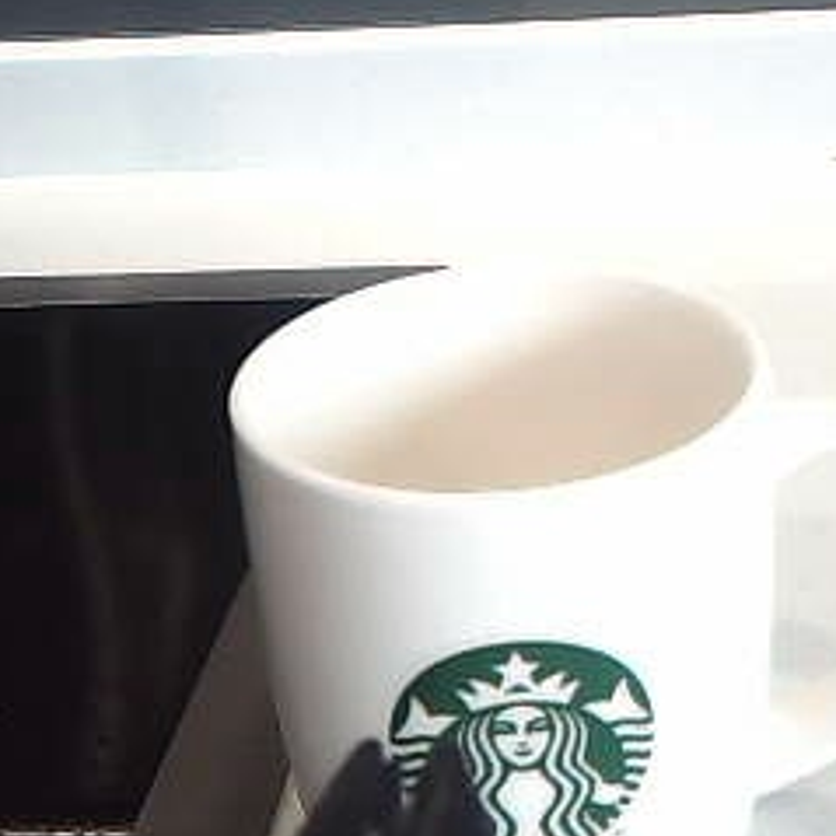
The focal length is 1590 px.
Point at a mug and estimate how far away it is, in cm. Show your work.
Pixel: (456, 393)
Opposite edges: (259, 348), (824, 762)
Span in the image = √((824 − 259)² + (762 − 348)²) = 700 px
Actual span ≈ 12.7 cm
Depth = focal length × actual span ÷ span in the image = 1590 × 12.7 ÷ 700 = 28.8 cm
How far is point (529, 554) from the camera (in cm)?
22.2
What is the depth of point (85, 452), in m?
0.525
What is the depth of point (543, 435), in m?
0.291
